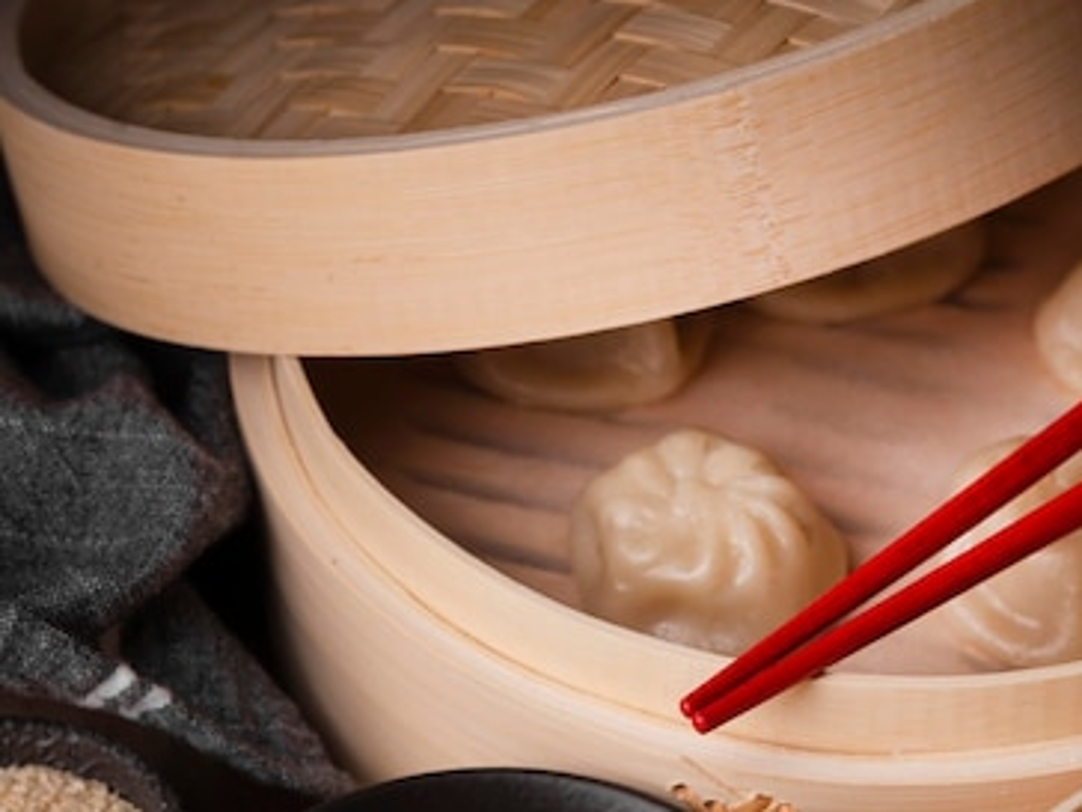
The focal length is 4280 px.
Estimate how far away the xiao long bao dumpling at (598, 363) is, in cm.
83.4
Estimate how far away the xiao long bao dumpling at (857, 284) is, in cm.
84.9
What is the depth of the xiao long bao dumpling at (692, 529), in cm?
78.1
